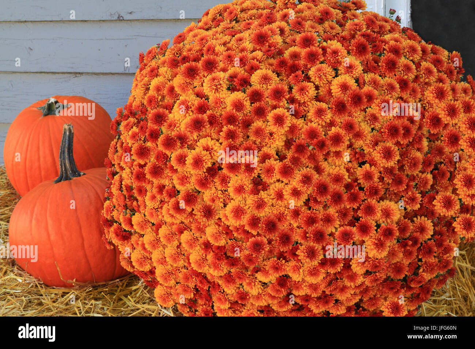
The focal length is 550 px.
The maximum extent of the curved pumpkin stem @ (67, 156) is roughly 12.1 centimetres.
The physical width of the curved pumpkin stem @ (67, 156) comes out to 2.8 centimetres.
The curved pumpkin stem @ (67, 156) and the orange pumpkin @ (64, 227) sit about 15.8 centimetres from each other.
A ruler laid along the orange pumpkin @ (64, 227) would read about 33.2 centimetres.
